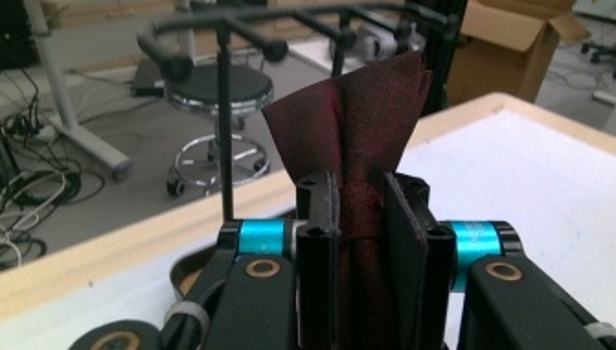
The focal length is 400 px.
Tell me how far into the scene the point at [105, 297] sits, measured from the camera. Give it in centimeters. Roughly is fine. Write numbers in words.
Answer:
twenty-nine centimetres
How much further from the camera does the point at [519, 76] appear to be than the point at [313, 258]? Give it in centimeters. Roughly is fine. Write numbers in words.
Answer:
one hundred eighty-one centimetres
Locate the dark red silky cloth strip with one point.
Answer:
[355, 118]
